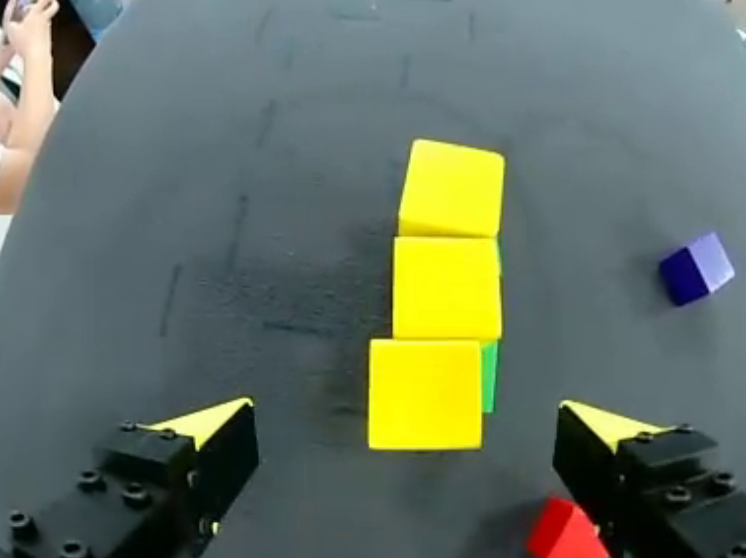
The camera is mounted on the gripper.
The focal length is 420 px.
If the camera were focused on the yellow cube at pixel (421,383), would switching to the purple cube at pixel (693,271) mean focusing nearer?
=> No
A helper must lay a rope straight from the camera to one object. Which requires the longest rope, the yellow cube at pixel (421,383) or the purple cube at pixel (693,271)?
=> The purple cube
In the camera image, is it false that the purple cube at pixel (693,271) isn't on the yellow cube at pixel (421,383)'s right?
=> Yes
